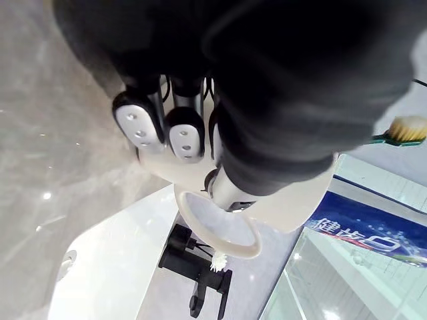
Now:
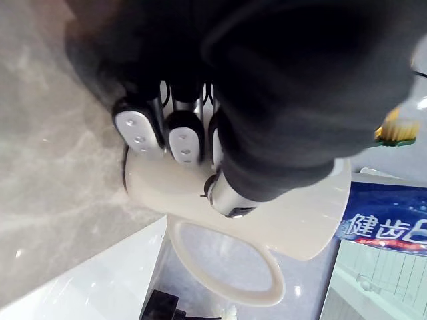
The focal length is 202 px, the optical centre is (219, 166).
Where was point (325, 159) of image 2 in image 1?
on the gripper
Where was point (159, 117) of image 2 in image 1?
on the gripper
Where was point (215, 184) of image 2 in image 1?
on the gripper
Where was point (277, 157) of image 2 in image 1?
on the gripper
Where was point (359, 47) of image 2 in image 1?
on the gripper
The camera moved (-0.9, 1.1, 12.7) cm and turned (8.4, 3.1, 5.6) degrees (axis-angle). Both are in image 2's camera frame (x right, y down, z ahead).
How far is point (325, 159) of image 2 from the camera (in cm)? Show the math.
In image 1: it moves with the camera, so can't triangulate
Depth by eye: about 6.2 cm
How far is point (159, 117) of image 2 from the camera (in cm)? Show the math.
In image 1: it moves with the camera, so can't triangulate
Depth by eye: about 9.9 cm
